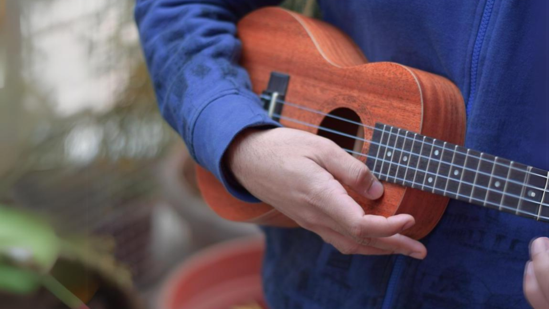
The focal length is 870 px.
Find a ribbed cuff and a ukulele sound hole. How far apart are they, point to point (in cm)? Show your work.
Ribbed cuff: pixel (224, 133), depth ≈ 78.6 cm
Ukulele sound hole: pixel (344, 129), depth ≈ 84.5 cm
Gap across the image ≈ 11.4 cm
Depth gap = 84.5 − 78.6 = 5.9 cm
Straight-line distance = √(gap across the image² + depth gap²) = √(11.4² + 5.9²) = 12.8 cm
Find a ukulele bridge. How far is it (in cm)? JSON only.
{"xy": [275, 94], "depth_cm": 88.3}
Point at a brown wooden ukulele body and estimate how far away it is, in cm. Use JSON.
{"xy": [341, 87], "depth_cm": 82.6}
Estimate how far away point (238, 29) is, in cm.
93.8
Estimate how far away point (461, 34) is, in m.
0.743
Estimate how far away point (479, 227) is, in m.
0.747
